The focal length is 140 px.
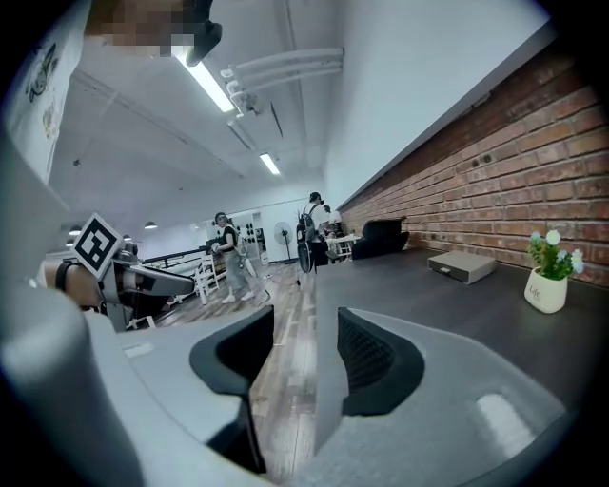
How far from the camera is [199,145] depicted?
233.5cm

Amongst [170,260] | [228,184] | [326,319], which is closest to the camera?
[326,319]

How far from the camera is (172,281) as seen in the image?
0.164 meters

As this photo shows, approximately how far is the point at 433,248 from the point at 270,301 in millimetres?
2136

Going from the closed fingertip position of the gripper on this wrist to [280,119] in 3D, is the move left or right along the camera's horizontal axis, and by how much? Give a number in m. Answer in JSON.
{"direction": "left", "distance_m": 0.432}

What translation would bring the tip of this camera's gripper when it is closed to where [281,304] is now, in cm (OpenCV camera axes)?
(-32.3, 91.6, 183.9)

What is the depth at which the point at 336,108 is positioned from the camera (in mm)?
1665

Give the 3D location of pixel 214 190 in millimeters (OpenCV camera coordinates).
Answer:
(-2832, -1484, 4013)

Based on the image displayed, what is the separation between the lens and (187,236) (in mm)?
3552

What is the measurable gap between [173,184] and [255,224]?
279.9cm

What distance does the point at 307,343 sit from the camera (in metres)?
1.128

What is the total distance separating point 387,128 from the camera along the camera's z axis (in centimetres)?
78.2

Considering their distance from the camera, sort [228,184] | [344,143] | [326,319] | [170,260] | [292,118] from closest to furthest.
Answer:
[326,319]
[344,143]
[292,118]
[170,260]
[228,184]

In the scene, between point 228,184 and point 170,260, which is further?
point 228,184

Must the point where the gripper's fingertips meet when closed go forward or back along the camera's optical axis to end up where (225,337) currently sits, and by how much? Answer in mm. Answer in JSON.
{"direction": "back", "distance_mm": 53}

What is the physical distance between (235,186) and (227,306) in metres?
3.606

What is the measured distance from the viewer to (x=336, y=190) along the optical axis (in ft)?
10.111

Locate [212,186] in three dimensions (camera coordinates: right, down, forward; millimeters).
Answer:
(-2900, -1609, 3986)

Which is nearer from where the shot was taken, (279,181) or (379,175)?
(379,175)

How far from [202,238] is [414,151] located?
191.24 inches

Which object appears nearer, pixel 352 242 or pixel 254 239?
pixel 352 242

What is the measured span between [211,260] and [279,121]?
3197 millimetres

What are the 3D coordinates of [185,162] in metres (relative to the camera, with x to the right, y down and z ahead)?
(-2.960, -1.878, 2.727)

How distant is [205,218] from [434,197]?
5013 mm

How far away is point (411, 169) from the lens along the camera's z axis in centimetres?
82.9

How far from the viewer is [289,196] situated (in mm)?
4448

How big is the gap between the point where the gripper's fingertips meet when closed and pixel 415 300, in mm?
445
